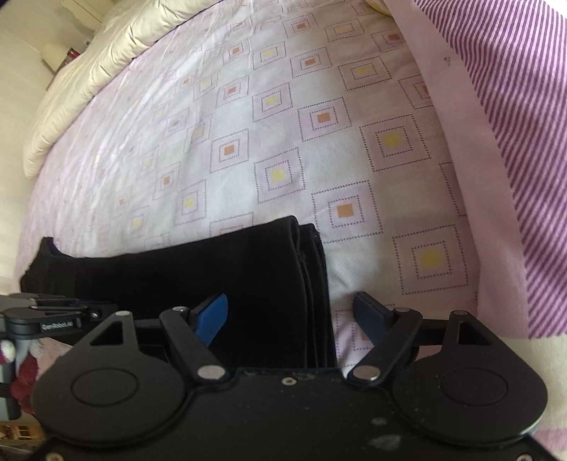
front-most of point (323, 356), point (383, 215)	point (323, 356)
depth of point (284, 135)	7.8 in
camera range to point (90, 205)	12.6 in
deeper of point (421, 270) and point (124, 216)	point (124, 216)
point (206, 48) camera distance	12.2 in
